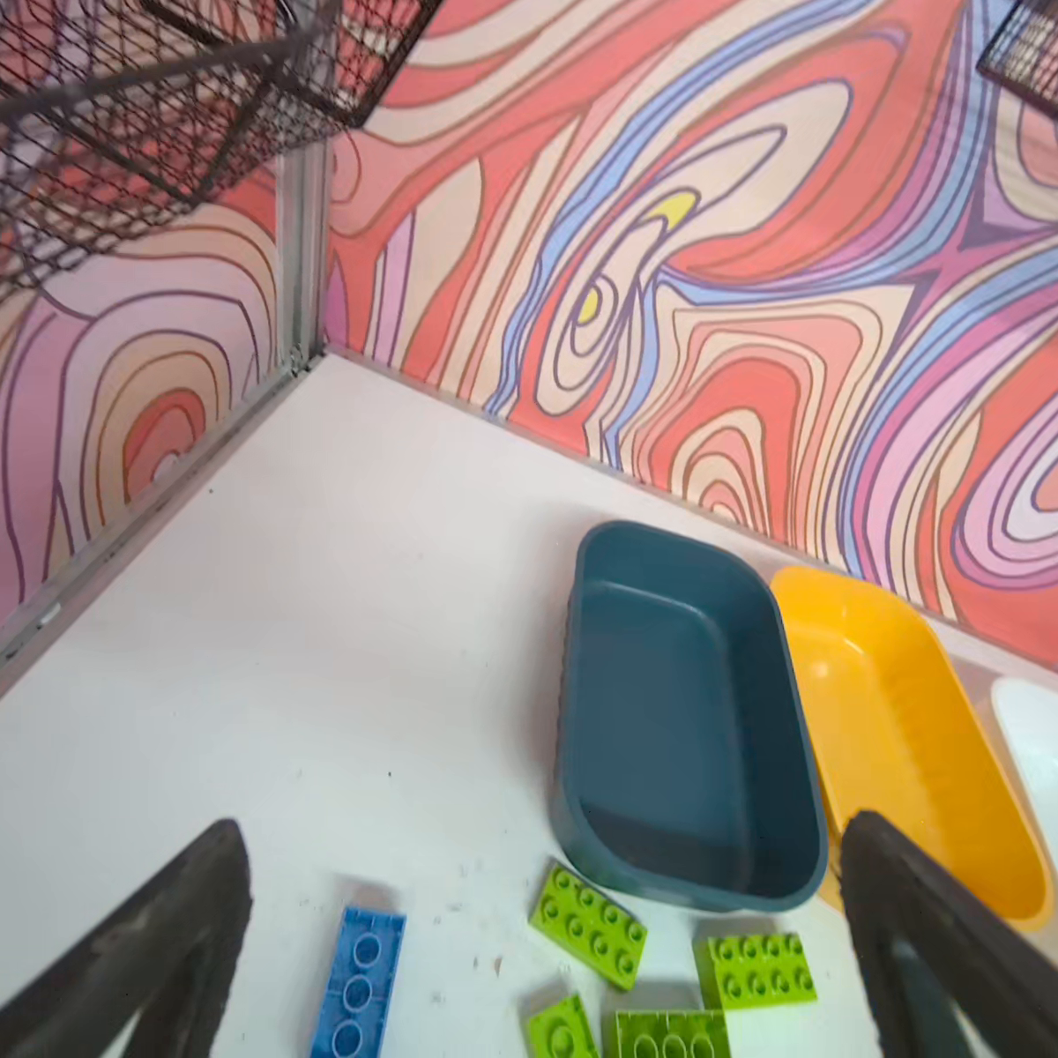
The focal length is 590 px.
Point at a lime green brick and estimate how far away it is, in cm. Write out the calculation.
Position in the image: (580, 920)
Edge pixels: (542, 891), (639, 962)
Size in the image = sqrt((639 - 542)^2 + (962 - 891)^2) = 120 px
True size ≈ 6.4 cm
Depth = focal length * true size / size in the image = 590 * 6.4 / 120 = 31.5 cm
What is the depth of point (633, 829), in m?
0.382
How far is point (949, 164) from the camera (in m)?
0.434
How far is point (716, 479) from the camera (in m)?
0.633
